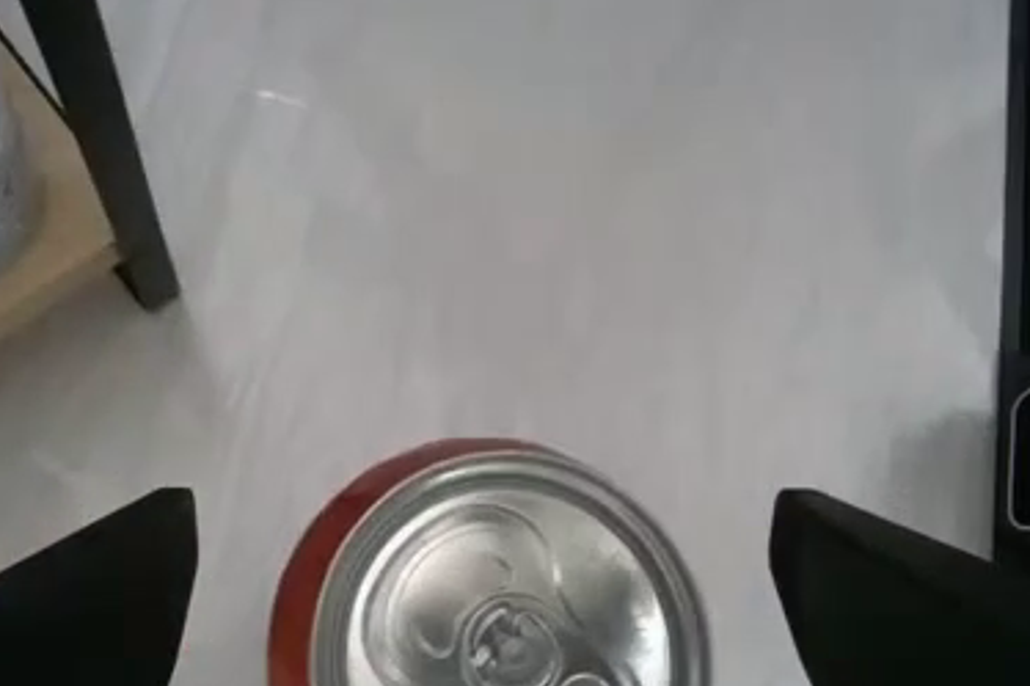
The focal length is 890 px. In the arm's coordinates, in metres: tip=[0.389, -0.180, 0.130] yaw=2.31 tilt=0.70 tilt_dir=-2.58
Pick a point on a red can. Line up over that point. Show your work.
Red can: at (497, 651)
Spot straight below the gripper: (464, 535)
Offset right in the image ≈ 0.003 m
Offset up in the image ≈ -0.014 m
Image right, in the arm's axes = (cos(yaw), sin(yaw)) = (cos(2.31), sin(2.31)) = (-0.674, 0.739)
Image up, in the arm's axes = (-sin(yaw), cos(yaw)) = (-0.739, -0.674)
Move = offset right × image right + offset up × image up = 0.003 × (-0.674, 0.739) + (-0.014) × (-0.739, -0.674) = (0.008, 0.012) m
Target = tip + move = (0.389, -0.180) + (0.008, 0.012) = (0.397, -0.168) m
Distance to move = √(0.008² + 0.012²) = 0.014 m
Lined up before moving (within 0.02 m)? 0.014 < 0.02, so yes
